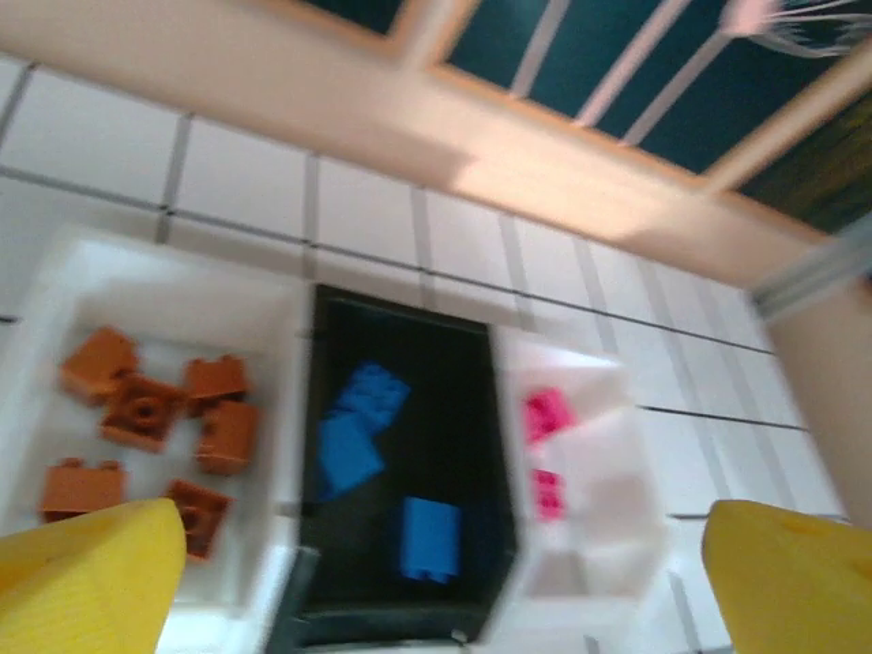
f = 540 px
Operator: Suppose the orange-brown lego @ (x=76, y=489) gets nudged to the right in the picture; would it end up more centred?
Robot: yes
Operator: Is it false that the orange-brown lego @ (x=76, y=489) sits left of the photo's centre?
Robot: no
